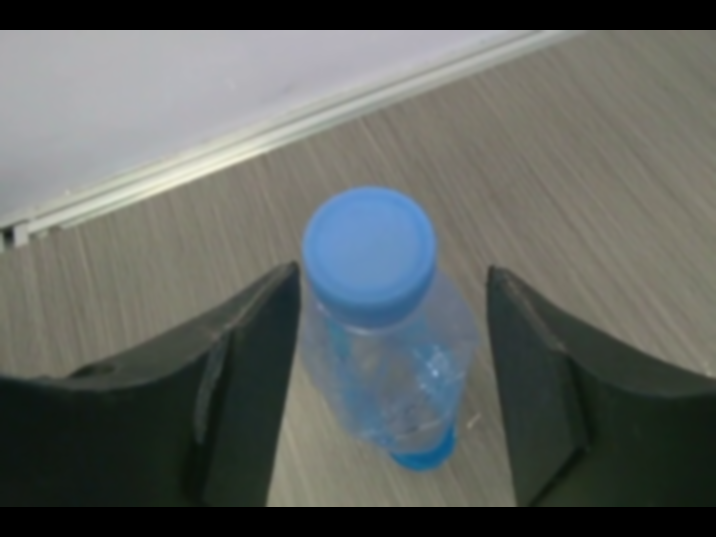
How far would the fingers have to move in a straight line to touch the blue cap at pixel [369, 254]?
1.2 inches

